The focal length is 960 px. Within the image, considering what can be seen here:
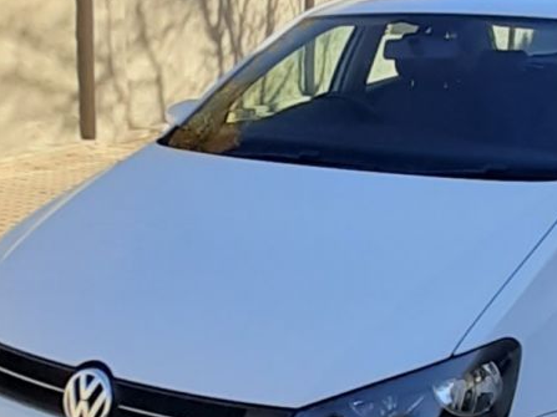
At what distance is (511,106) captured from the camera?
3055mm

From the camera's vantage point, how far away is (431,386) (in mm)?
1967

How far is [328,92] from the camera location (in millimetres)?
3529

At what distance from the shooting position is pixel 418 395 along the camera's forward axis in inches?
77.2

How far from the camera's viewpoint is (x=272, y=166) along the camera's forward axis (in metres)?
2.98

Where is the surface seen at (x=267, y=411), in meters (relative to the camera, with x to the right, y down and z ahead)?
(-0.02, 0.41, 1.92)

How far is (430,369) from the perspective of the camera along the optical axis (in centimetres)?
197

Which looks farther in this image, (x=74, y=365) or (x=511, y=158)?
(x=511, y=158)

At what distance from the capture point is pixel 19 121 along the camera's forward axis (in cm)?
854

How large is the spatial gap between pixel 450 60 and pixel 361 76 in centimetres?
40

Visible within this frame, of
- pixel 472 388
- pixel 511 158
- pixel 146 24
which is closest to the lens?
pixel 472 388

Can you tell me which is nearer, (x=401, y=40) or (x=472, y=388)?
(x=472, y=388)

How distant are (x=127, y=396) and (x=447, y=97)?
5.37 ft

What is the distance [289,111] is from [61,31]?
19.7ft

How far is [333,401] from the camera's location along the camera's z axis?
6.33ft

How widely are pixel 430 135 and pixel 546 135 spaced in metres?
0.36

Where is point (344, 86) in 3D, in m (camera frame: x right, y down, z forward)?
(0.24, -0.45, 3.55)

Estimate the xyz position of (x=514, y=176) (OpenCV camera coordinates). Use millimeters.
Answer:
(676, -93, 2735)

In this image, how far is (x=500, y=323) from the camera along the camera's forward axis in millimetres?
2060

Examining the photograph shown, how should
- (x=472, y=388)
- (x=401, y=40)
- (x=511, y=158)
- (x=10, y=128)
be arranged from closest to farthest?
(x=472, y=388), (x=511, y=158), (x=401, y=40), (x=10, y=128)

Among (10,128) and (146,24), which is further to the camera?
(146,24)

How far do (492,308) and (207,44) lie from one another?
9172 millimetres

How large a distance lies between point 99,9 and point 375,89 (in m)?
6.25
